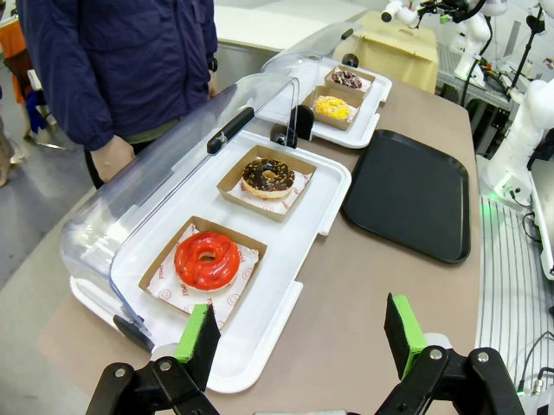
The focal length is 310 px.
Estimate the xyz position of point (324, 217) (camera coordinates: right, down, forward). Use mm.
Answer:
(78, 9, 515)

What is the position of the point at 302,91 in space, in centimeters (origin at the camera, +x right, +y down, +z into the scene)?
(7.1, -33.5, 82.4)

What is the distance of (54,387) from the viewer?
0.95 m

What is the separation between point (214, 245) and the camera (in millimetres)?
434

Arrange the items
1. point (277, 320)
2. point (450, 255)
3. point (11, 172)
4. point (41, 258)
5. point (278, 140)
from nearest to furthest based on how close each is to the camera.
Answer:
point (277, 320), point (450, 255), point (278, 140), point (41, 258), point (11, 172)

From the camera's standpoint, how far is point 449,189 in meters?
0.63

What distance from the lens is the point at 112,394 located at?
0.08 m

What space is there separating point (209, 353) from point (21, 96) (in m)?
2.59

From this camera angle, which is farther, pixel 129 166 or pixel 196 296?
pixel 196 296

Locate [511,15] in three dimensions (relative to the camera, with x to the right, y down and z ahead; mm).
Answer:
(1876, -1579, 1619)

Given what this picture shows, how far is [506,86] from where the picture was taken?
1651 mm

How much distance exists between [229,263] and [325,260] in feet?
0.50

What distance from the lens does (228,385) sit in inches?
12.77

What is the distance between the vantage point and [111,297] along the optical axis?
0.30 metres

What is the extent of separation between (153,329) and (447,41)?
2.71 metres

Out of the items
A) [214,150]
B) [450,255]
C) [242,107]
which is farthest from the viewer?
[450,255]

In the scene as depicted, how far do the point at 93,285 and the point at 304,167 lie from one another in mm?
418

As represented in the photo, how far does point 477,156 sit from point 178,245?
1.06m

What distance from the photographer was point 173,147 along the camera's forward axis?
1.171 feet

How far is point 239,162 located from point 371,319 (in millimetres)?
350

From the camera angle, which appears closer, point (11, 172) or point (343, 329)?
point (343, 329)

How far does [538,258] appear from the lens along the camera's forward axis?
687 millimetres

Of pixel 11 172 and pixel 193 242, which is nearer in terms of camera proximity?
pixel 193 242
